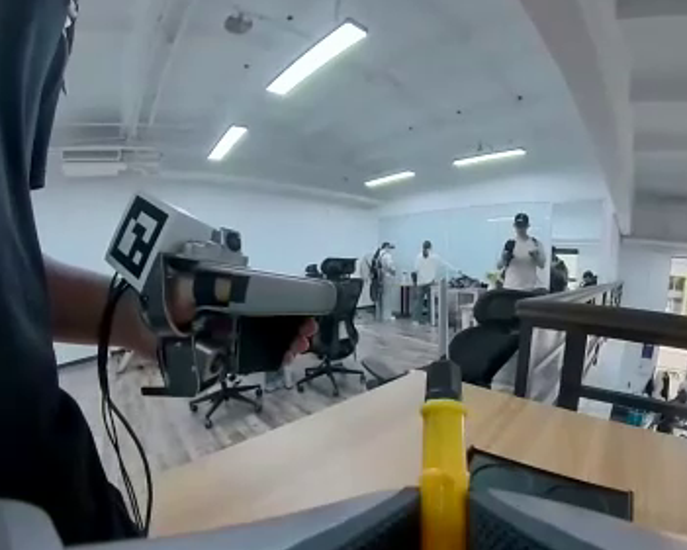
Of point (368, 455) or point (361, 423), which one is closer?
point (368, 455)

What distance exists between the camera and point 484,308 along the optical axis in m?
0.919

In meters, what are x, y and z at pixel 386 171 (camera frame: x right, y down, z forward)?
(0.851, -2.276, 6.479)

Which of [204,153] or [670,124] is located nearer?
[670,124]

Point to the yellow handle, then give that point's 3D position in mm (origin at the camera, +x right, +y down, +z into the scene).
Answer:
(443, 519), at (31, 88, 80)

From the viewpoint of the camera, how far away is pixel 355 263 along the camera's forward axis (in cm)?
255.7

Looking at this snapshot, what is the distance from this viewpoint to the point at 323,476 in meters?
0.449

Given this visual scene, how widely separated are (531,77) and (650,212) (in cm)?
400.2

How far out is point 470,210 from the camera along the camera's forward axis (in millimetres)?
5375

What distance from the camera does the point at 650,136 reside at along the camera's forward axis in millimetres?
2748

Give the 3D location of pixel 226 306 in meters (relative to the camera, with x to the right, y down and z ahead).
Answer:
(-0.085, 0.020, 0.220)

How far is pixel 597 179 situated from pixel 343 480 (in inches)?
226.98

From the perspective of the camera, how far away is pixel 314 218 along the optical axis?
20.796 ft

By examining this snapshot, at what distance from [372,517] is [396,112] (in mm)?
5286

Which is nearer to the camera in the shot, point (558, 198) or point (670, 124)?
point (670, 124)

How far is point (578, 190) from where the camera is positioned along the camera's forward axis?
13.094ft

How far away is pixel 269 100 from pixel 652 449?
5.269 metres

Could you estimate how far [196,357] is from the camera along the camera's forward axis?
233 millimetres
